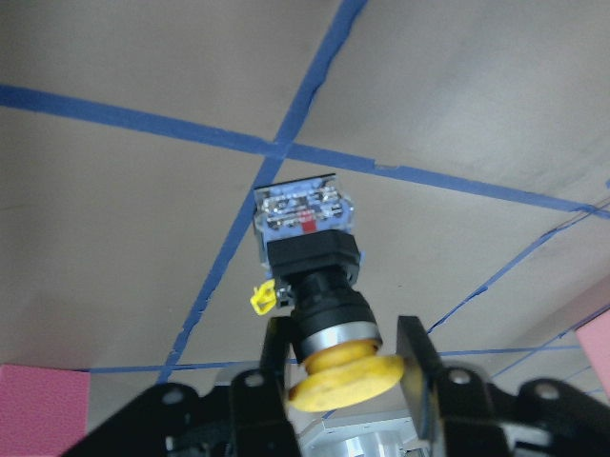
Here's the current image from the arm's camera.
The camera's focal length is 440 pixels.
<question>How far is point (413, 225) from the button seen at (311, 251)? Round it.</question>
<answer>0.14 m.</answer>
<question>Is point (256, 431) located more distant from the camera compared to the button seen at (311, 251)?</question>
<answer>No.</answer>
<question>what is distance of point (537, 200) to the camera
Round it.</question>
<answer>0.30 m.</answer>
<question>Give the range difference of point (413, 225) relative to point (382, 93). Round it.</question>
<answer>0.08 m.</answer>
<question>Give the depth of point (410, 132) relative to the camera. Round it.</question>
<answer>0.22 m.</answer>
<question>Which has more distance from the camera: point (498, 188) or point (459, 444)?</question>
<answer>Point (498, 188).</answer>
